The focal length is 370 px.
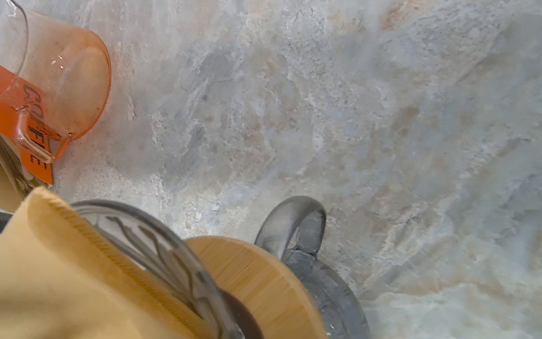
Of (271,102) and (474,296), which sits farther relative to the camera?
(271,102)

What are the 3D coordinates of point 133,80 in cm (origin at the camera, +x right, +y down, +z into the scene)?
(-12.9, -7.7, 33.6)

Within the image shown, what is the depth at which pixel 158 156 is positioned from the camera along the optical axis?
0.309m

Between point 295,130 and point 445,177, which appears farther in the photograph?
point 295,130

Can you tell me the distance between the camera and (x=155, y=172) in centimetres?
30.7

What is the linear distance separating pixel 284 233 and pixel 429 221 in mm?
102

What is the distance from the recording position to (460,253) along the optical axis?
0.220m

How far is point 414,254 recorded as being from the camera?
0.747 feet

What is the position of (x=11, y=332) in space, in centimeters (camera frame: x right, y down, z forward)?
(-7.9, 4.6, 9.5)

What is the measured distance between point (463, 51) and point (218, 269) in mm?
186

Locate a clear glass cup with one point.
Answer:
(52, 70)

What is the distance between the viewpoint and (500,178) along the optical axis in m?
0.223

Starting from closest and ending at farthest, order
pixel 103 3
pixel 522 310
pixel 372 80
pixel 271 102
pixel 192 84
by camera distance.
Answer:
pixel 522 310
pixel 372 80
pixel 271 102
pixel 192 84
pixel 103 3

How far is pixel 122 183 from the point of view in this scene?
318mm

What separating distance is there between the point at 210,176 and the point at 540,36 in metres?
0.203

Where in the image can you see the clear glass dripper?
[214, 292]

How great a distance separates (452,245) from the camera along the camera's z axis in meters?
0.222

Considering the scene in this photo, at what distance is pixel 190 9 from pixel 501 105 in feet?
0.768

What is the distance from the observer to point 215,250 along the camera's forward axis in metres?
0.150
